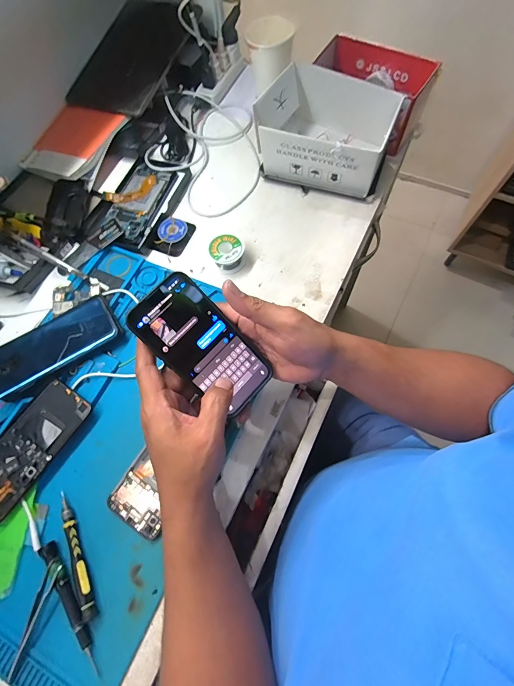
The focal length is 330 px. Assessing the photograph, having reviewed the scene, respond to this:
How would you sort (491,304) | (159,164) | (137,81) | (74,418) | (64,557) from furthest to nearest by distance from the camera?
(491,304)
(137,81)
(159,164)
(74,418)
(64,557)

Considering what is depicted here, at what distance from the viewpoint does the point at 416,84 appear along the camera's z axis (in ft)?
1.756

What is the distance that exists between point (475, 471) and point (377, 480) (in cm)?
9.7

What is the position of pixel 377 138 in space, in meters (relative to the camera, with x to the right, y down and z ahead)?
(0.194, -0.329, 0.530)

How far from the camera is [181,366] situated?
32.4 cm

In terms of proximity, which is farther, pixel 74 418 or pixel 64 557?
pixel 74 418

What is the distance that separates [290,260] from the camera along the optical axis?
491 millimetres

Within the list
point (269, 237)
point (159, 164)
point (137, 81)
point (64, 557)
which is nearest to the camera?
point (64, 557)

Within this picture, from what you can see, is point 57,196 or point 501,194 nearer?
point 57,196

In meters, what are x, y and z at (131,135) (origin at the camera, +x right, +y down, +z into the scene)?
(-0.223, -0.369, 0.585)

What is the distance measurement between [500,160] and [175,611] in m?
1.671

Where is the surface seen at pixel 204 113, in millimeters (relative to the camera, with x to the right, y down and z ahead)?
(-99, -433, 623)

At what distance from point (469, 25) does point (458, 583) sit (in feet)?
5.339

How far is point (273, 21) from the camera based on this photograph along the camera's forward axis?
0.521 meters

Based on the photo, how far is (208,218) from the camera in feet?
1.756

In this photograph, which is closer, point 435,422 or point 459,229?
point 435,422

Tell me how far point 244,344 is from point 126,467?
21.1 cm

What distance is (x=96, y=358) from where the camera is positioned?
443 millimetres

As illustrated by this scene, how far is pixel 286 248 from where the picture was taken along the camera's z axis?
1.642ft

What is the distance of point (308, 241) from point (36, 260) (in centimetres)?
41.0

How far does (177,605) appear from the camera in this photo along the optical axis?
280 mm

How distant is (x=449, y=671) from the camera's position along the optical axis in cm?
17.0

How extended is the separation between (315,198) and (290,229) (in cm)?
7.4
